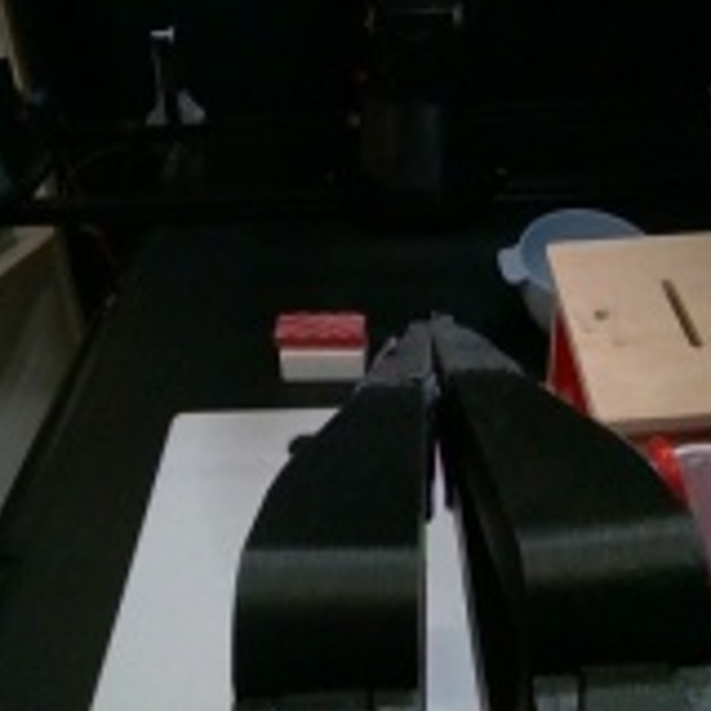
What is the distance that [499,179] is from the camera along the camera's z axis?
77.2cm

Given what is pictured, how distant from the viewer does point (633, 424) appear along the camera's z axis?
39.1 centimetres

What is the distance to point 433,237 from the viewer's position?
28.25 inches

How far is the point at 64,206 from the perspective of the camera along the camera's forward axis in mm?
732

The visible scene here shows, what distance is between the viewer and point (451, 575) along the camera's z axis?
45.4cm

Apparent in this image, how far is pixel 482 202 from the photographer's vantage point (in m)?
0.725
